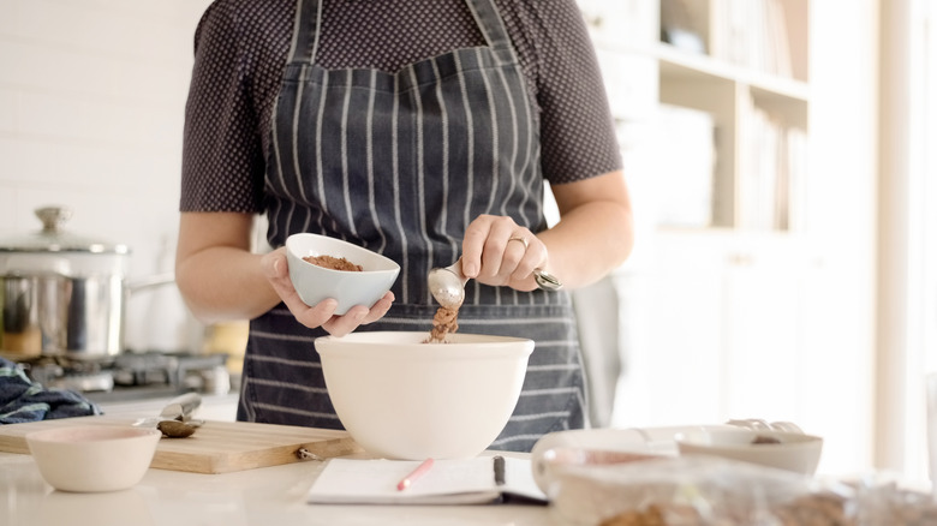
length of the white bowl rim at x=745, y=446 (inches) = 5.4
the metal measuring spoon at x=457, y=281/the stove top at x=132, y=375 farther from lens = stove top
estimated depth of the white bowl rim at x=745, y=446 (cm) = 140.0
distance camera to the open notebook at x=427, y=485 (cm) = 154.4
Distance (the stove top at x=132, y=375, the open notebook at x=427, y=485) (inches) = 72.2
